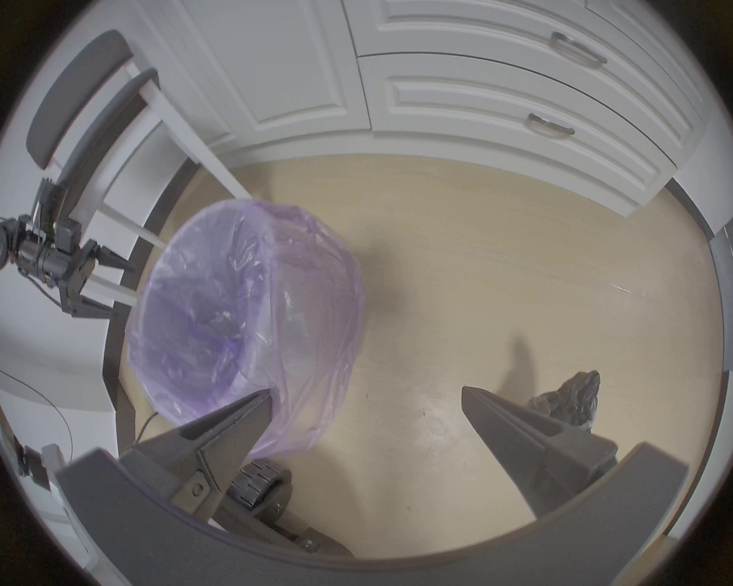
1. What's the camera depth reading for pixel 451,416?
0.278 m
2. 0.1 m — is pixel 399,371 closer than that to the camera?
no
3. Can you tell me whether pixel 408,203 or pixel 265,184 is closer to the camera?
pixel 408,203
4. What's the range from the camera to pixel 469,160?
0.412 m
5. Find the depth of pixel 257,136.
0.464 m
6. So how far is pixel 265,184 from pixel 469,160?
0.599 m
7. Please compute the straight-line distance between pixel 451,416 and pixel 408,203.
0.426 m
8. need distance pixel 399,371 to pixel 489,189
0.450 m
